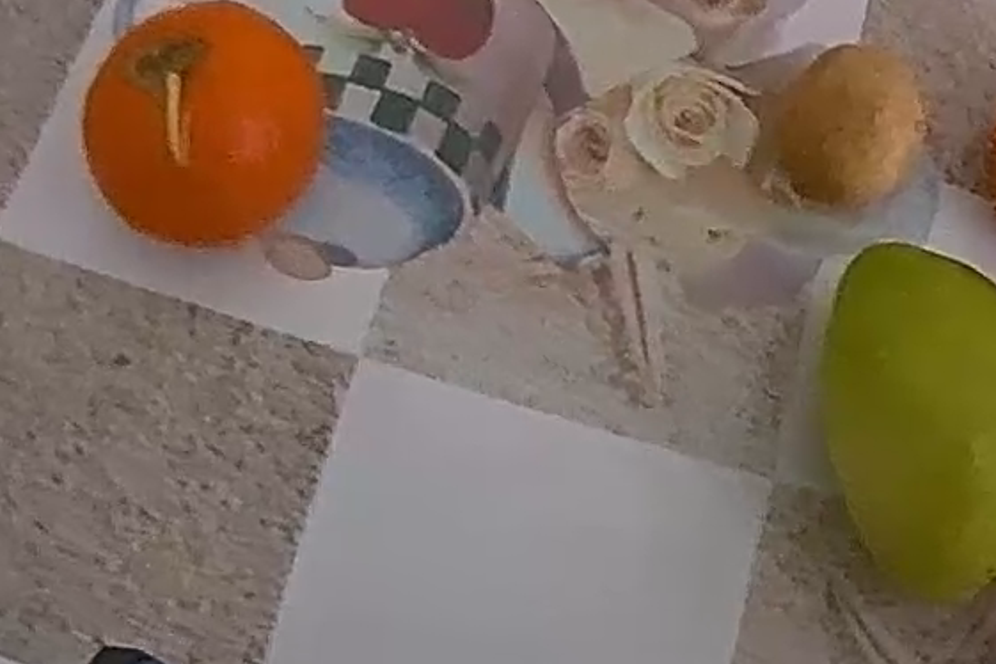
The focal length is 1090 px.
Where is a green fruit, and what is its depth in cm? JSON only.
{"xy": [947, 398], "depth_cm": 14.1}
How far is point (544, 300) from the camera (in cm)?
17.1
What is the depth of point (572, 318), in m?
0.17
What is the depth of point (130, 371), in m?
0.15
